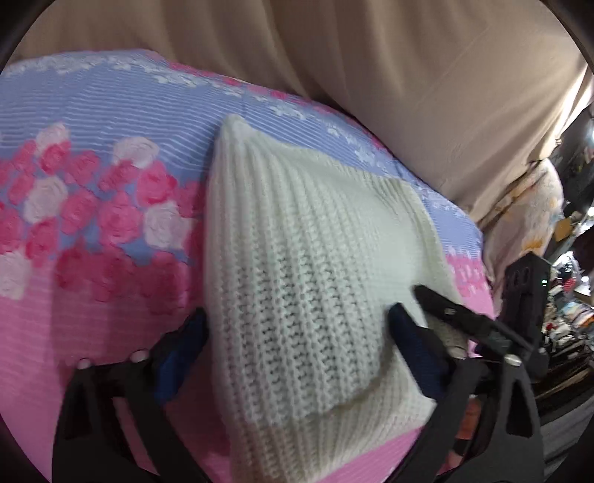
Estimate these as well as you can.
Give the depth of pixel x=319, y=374 relative to the camera. Give it in mm. 82mm, roughly.
Depth estimate for pixel x=219, y=325, please. Give it in mm. The depth is 97mm.
Could you estimate how far pixel x=152, y=149 is from the camera (mm)? Close to 137mm.
Is pixel x=285, y=139 or pixel x=274, y=300 the nearer one? Should be pixel x=274, y=300.
Range to pixel x=417, y=115 (mm)? Pixel x=417, y=115 sits about 344mm away.
